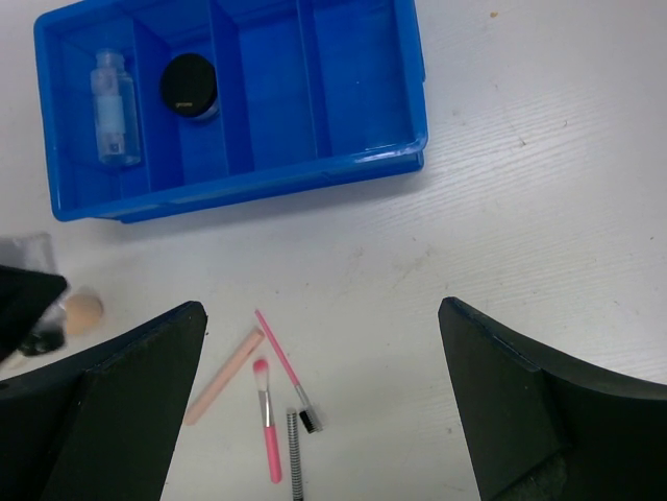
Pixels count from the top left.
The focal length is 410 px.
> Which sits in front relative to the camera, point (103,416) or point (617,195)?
point (103,416)
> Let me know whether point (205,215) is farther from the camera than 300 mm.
Yes.
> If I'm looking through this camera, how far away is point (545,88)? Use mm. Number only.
361
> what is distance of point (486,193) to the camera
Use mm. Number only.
371
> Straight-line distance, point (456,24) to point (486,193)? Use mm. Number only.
160
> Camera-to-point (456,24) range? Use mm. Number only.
378
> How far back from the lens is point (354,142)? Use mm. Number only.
396
